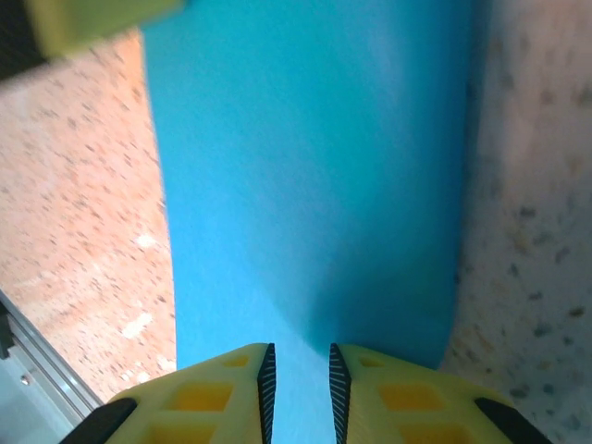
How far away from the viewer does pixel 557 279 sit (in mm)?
64

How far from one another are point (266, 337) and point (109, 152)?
0.09 m

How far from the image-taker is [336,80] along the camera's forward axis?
0.07 m

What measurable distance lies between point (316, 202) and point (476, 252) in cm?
3.5

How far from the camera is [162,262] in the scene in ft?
0.45

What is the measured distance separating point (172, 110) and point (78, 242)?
0.354ft

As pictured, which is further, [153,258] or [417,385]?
[153,258]

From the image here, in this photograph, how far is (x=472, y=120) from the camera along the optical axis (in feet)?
0.21

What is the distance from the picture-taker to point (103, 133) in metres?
0.13

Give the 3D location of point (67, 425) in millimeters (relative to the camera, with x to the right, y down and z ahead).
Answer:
(-194, 168, 303)

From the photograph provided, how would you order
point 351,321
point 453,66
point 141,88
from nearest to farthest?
point 453,66, point 351,321, point 141,88

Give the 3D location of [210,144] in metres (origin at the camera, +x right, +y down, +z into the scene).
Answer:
(-0.024, -0.022, 0.098)

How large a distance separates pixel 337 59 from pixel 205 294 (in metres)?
0.09

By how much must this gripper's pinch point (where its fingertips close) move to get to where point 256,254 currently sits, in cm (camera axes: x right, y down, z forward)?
(-1.3, -2.7, 0.7)

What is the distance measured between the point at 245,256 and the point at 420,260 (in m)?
0.05

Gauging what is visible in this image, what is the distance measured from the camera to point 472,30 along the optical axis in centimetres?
5.9

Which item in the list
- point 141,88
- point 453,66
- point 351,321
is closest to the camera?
point 453,66

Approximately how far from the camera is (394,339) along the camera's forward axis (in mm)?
83

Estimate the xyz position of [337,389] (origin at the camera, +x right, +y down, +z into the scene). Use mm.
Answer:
(9, 37, 81)

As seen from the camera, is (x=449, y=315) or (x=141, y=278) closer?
(x=449, y=315)

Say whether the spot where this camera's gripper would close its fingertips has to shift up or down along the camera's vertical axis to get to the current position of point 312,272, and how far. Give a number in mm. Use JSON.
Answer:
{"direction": "up", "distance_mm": 23}

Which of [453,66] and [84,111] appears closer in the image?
[453,66]

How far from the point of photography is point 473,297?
0.243 ft

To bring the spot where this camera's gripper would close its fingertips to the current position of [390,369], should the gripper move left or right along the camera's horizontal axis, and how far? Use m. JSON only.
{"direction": "right", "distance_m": 0.017}

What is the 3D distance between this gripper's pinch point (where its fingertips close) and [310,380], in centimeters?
1.3

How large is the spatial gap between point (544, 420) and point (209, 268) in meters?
0.09

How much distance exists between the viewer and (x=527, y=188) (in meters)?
0.06
